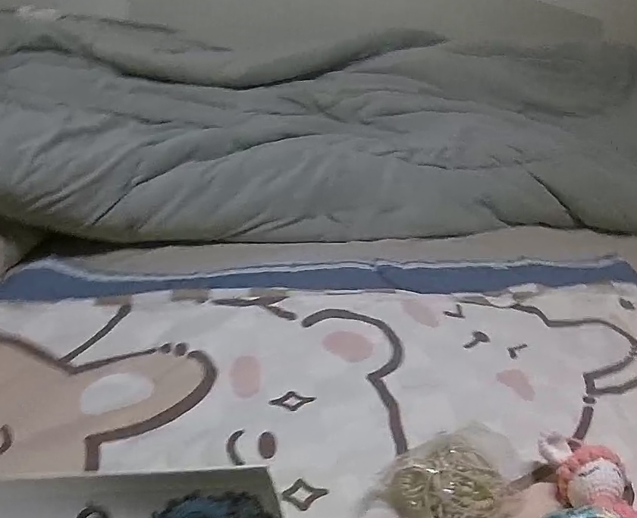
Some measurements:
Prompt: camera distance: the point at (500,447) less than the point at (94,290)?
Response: Yep

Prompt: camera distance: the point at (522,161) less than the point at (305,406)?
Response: Nope

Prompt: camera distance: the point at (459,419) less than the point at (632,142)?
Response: Yep

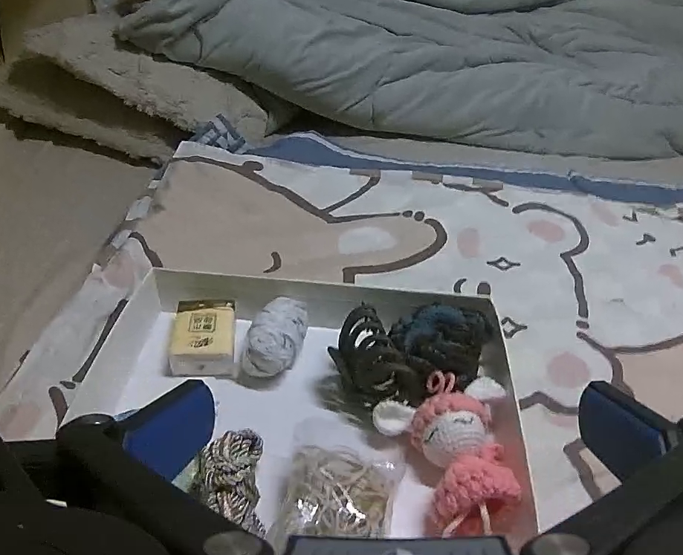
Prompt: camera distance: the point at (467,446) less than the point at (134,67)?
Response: Yep

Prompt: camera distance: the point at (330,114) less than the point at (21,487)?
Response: Nope

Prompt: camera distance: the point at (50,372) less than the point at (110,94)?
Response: Yep

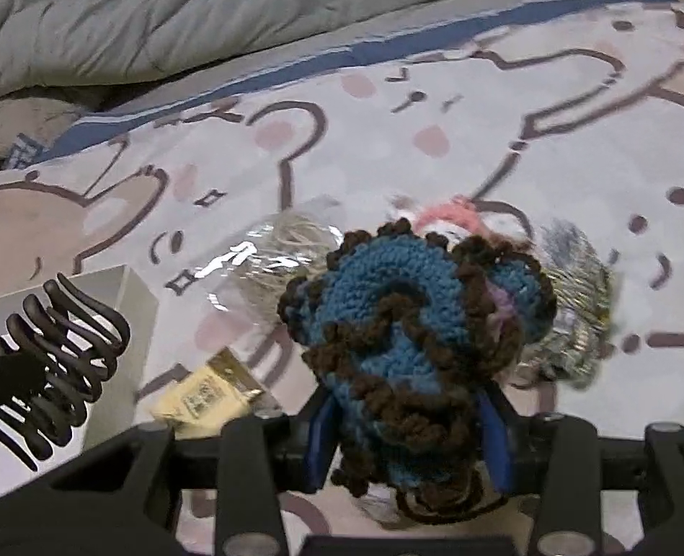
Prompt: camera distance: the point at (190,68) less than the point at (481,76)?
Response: Nope

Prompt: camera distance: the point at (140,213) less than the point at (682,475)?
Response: Nope

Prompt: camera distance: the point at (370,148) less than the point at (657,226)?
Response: Nope

